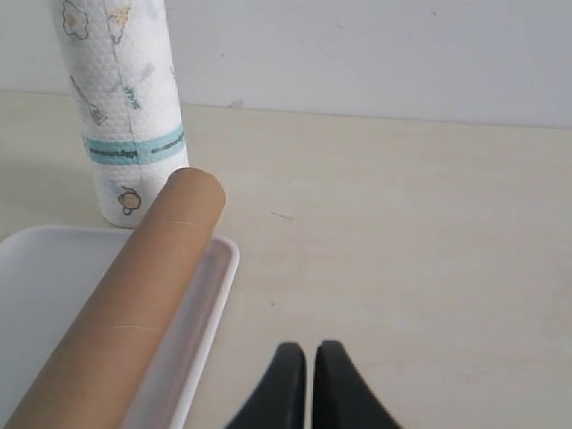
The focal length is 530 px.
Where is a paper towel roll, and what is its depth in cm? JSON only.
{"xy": [113, 40], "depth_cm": 38.2}
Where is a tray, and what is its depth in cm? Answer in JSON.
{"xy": [36, 281], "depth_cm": 41.0}
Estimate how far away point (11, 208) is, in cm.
49.9
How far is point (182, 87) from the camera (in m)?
0.70
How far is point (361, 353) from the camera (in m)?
0.35
